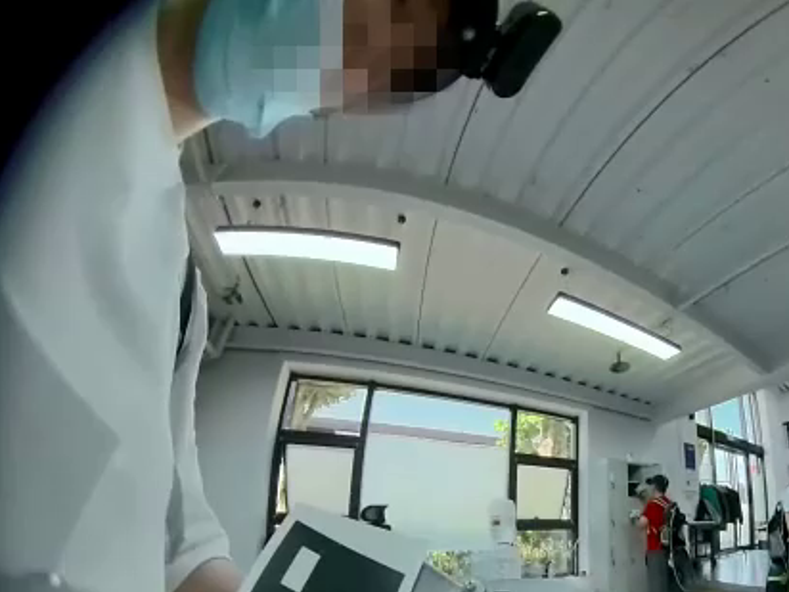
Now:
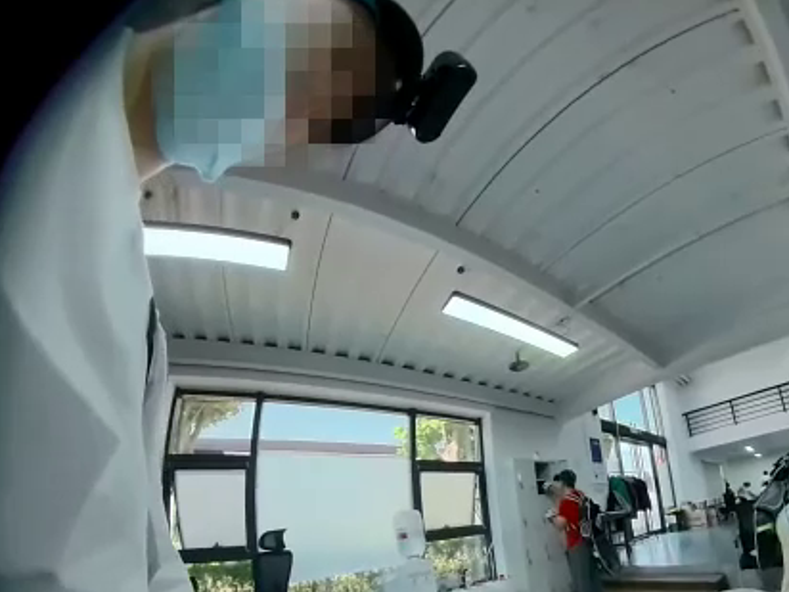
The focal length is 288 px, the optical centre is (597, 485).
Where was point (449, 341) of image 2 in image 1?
[552, 341]
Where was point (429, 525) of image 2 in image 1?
[521, 515]
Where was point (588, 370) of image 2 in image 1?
[688, 373]
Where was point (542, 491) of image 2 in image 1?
[633, 493]
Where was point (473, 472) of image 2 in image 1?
[567, 468]
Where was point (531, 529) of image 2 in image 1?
[617, 530]
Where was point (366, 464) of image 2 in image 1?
[466, 453]
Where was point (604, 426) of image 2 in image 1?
[700, 431]
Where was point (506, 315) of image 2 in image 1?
[609, 316]
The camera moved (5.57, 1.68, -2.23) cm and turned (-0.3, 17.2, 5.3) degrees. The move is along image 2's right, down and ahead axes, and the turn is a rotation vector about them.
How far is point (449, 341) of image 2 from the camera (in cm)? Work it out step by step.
In image 1: (552, 341)
Lens distortion: too large to triangulate
Estimated depth ≈ 247.9 cm
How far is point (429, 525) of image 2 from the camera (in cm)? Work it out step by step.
In image 1: (521, 515)
Lens distortion: too large to triangulate
Estimated depth ≈ 312.6 cm
